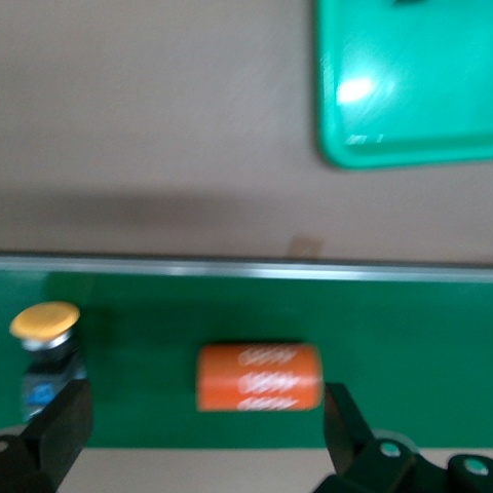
To point right at the green tray at (x=430, y=81), I need to shift 17.0 cm right and 17.6 cm up.
For alignment with the yellow-orange button at (x=44, y=323), the direction of travel is left.
Along the tool axis, the yellow-orange button at (x=44, y=323) sits beyond the tool tip by 9.9 cm.
